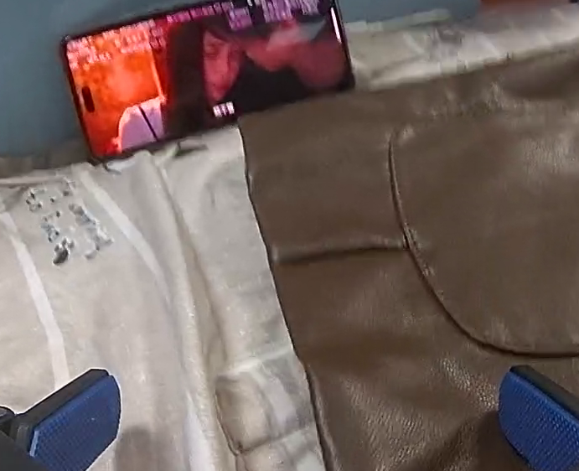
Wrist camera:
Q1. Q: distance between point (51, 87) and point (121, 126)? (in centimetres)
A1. 4.7 centimetres.

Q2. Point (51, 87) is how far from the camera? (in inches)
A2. 12.6 inches.

